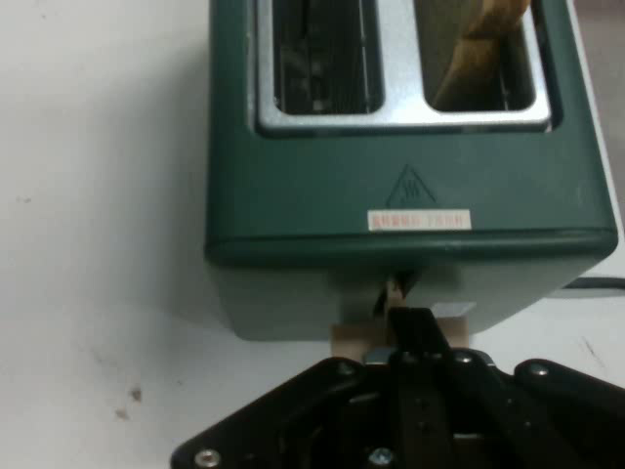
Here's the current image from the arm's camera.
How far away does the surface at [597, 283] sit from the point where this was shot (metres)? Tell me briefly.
I'd say 0.342 meters.

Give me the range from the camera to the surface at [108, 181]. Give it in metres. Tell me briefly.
0.355 meters from the camera.

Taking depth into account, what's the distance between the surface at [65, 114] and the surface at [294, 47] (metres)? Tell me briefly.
0.164 meters

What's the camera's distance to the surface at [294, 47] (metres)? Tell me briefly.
Its depth is about 0.292 meters.

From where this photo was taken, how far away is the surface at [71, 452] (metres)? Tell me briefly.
About 0.305 meters from the camera.

